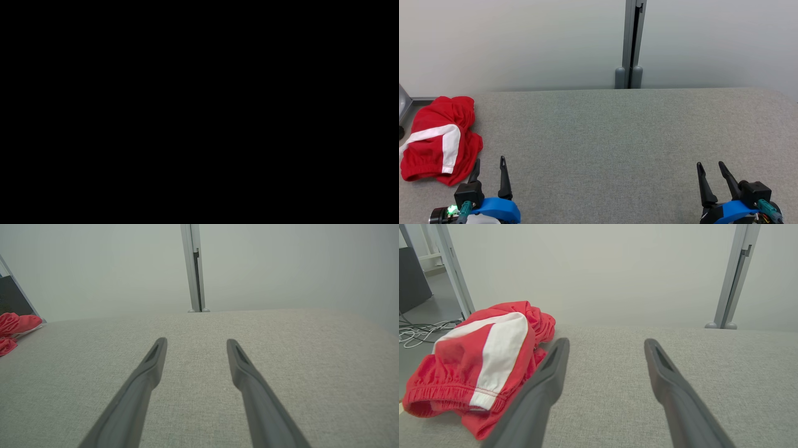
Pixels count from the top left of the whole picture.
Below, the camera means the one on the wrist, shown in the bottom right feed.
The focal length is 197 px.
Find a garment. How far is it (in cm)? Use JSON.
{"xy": [480, 360], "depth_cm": 19.1}
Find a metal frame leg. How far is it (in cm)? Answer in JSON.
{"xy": [447, 252], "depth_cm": 72.6}
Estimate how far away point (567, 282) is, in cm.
70.9
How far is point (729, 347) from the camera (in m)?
0.340
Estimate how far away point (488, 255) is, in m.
0.703
